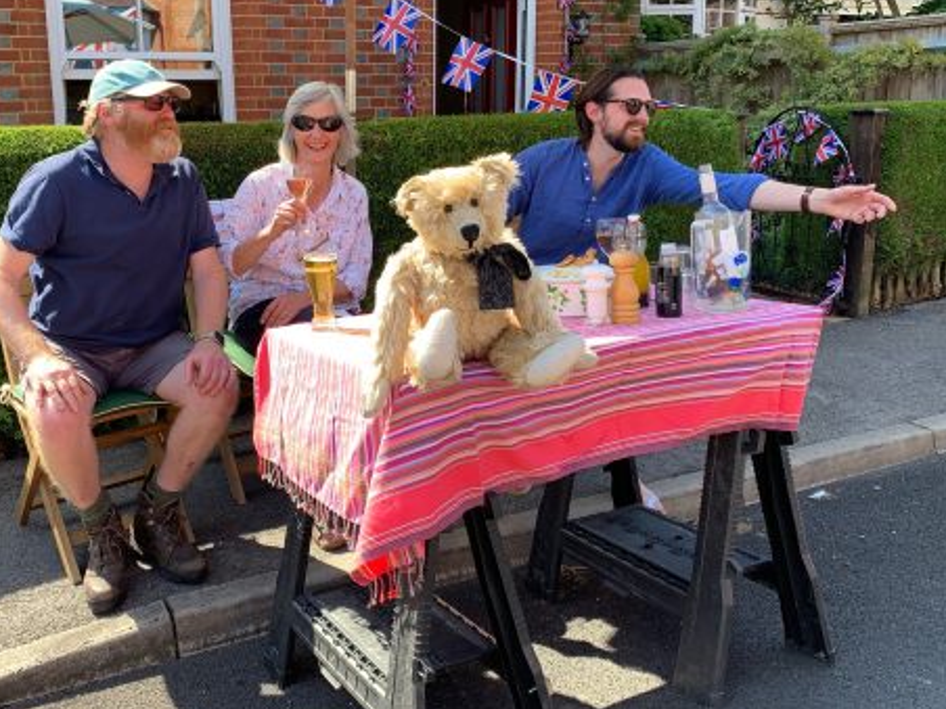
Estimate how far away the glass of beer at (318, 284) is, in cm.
275.8
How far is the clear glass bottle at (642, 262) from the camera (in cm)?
285.4
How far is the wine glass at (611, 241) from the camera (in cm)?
289.6
